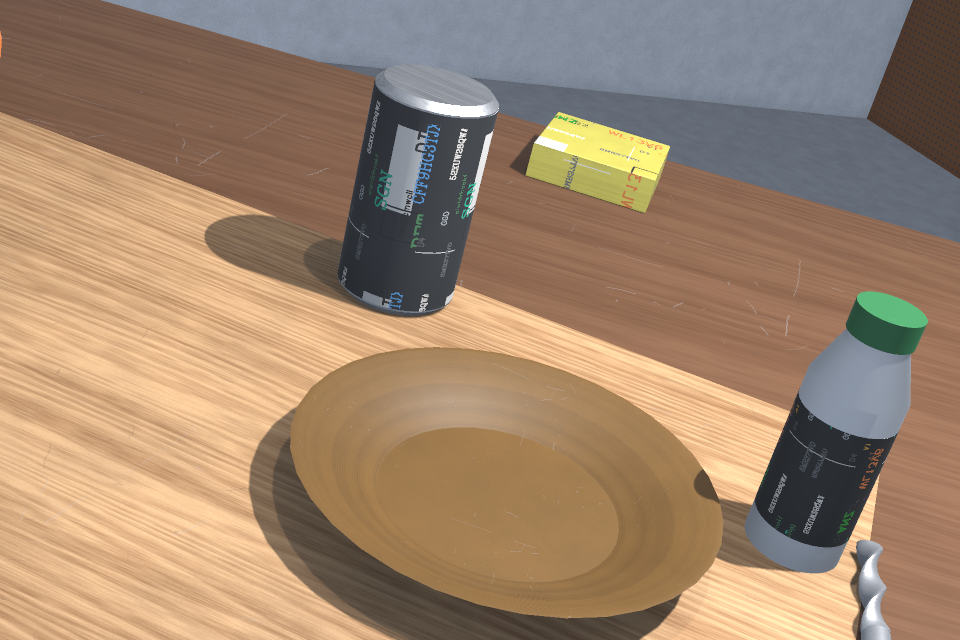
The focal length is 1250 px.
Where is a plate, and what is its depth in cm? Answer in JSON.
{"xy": [506, 482], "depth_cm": 55.8}
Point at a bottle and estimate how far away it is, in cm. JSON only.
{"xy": [837, 436], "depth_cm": 52.5}
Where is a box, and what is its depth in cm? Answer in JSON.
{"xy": [598, 161], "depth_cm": 89.3}
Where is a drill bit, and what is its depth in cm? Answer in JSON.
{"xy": [871, 591], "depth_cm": 54.1}
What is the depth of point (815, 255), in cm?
90.4
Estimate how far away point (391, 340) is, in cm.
65.4
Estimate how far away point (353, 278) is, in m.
0.68
